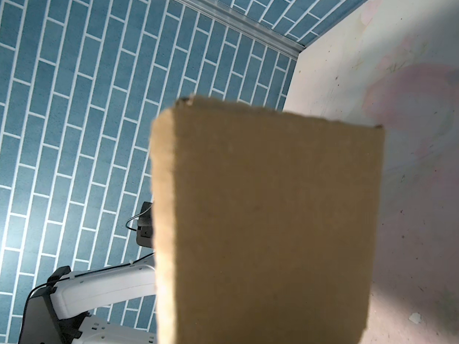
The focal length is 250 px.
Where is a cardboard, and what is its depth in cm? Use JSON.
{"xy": [266, 181], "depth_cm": 5.7}
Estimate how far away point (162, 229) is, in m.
0.05
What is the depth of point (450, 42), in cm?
27.2
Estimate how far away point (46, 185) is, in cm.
66.2
